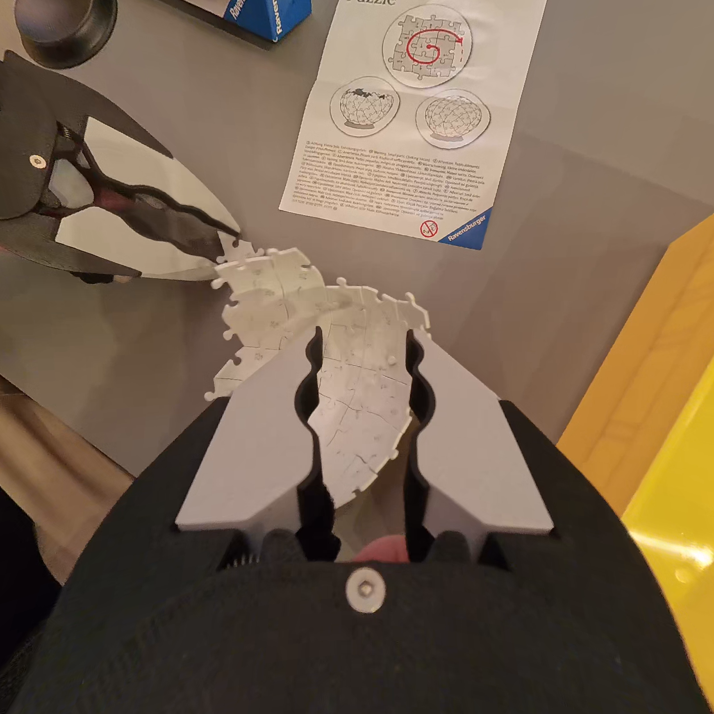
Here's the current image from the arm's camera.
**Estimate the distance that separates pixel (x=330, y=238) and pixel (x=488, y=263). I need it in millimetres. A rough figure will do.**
111 millimeters.

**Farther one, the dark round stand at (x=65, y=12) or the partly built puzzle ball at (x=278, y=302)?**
The dark round stand.

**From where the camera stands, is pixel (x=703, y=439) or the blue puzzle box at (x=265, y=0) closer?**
Pixel (x=703, y=439).

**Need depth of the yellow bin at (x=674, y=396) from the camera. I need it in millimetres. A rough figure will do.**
120 millimeters.

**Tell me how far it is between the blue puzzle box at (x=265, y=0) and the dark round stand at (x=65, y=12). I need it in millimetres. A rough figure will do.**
186 millimeters.

